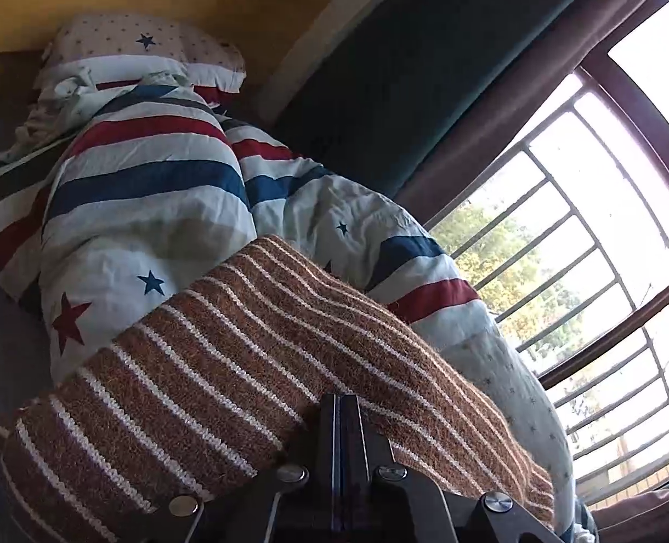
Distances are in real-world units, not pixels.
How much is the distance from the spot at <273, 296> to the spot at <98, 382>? 8.1 cm.
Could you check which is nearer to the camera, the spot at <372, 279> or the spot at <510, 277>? The spot at <372, 279>.
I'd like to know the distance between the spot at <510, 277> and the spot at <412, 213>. 45.8 cm.
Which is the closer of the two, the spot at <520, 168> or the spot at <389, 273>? The spot at <389, 273>.
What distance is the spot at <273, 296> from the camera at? 14.5 cm.
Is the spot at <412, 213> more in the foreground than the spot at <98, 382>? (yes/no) No.
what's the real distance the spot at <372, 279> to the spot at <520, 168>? 81.4 cm.
